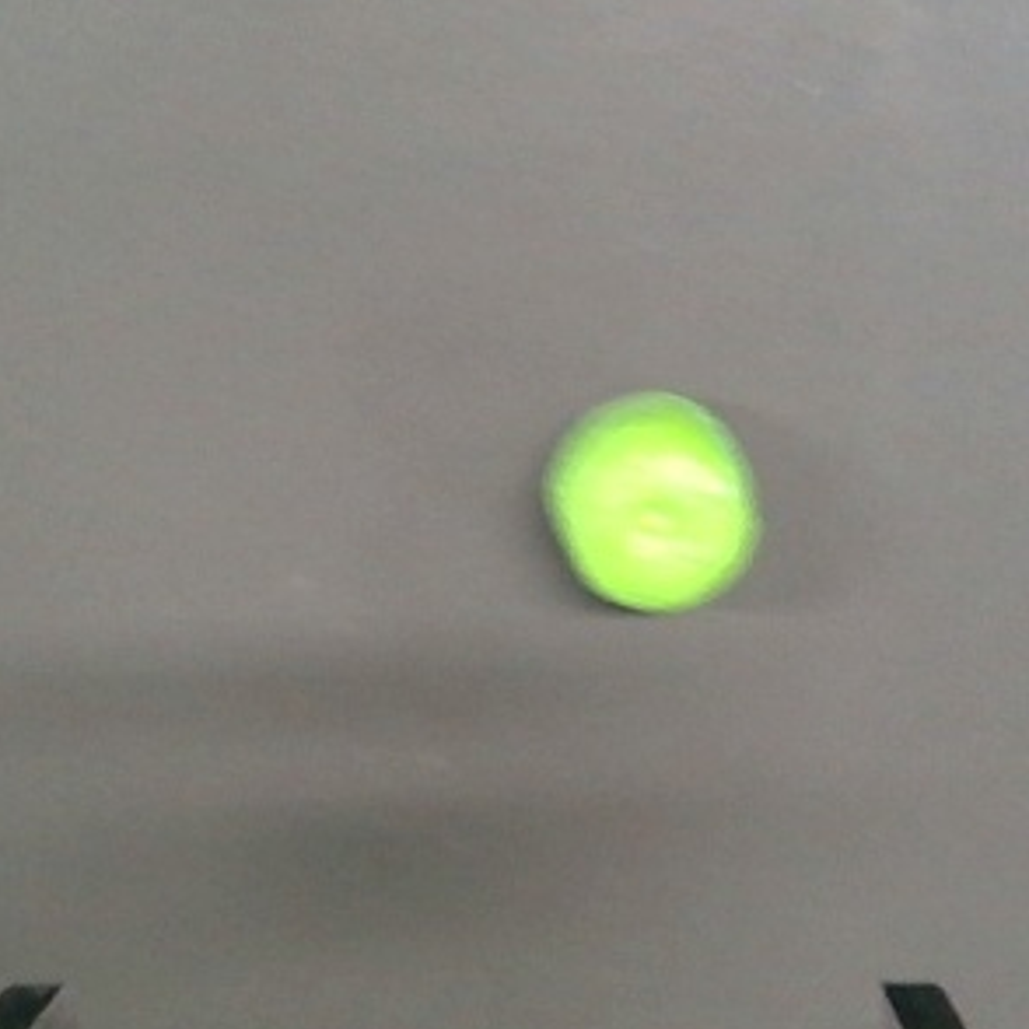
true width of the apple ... 71 mm
